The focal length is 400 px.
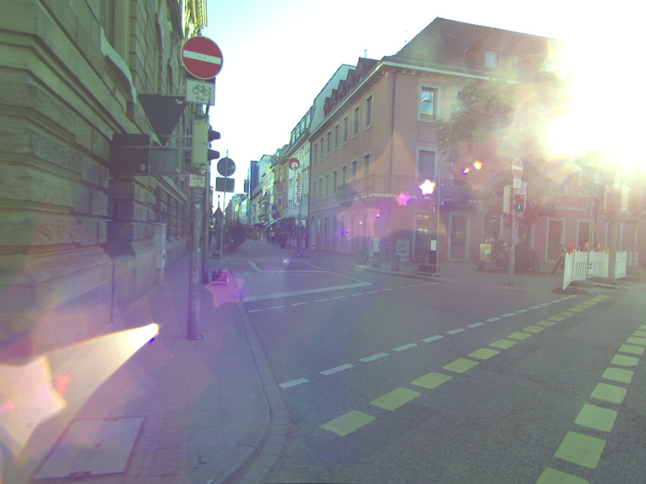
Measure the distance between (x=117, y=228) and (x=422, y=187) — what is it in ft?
64.1

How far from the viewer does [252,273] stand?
51.6ft

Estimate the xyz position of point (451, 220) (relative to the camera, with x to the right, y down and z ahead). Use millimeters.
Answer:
(8002, -1303, 25007)

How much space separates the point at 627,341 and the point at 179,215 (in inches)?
824

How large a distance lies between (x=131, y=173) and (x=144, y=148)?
1.34 ft

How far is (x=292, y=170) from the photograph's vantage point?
148ft

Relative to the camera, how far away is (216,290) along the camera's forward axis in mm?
10322

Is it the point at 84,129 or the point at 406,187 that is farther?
the point at 406,187

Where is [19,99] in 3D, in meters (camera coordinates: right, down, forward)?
(-2.63, -1.19, 3.39)

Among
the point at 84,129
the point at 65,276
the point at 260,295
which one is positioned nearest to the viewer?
the point at 65,276

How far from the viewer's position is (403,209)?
23.9 m

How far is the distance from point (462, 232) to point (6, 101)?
80.7 ft

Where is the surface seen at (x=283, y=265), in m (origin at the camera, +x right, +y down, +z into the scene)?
(-1.92, 1.08, 19.31)

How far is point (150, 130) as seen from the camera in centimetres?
584

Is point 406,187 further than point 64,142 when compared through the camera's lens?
Yes

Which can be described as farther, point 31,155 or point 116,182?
point 116,182

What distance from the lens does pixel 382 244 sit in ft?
77.4

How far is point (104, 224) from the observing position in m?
6.94

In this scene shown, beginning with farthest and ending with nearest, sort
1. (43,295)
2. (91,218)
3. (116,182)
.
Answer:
(116,182)
(91,218)
(43,295)

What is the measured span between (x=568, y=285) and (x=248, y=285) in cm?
927

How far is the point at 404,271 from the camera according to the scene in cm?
1638

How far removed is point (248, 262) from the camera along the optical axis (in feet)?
65.9

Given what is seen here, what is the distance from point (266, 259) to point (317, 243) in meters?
14.6
